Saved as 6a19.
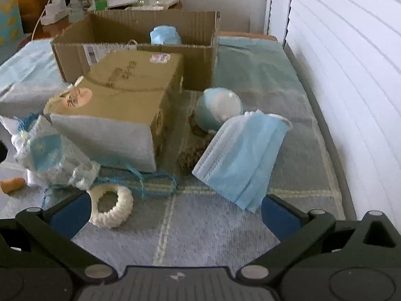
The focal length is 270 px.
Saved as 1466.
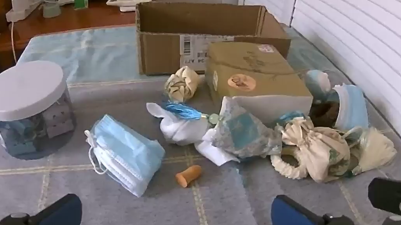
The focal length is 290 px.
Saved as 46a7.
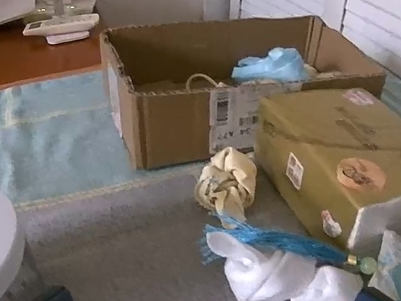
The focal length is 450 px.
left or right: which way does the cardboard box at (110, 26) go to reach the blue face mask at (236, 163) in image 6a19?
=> Right
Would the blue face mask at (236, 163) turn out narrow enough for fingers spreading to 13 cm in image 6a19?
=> Yep
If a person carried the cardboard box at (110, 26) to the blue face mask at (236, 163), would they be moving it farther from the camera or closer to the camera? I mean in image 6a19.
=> Closer
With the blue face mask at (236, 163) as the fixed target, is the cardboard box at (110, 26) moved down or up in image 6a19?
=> Down
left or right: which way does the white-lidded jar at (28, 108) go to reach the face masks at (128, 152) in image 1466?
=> Right
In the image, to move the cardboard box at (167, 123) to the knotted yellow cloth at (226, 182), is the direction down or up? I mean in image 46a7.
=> Down
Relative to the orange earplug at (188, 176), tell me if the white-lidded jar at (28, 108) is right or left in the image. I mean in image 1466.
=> Left
